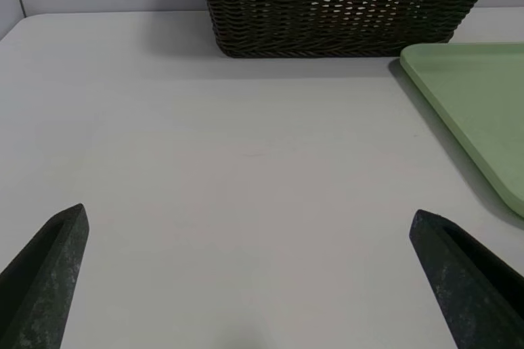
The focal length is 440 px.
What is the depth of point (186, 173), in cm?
30.2
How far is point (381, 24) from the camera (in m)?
0.416
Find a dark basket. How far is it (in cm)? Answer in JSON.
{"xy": [274, 20], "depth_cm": 41.3}
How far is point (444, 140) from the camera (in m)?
0.325
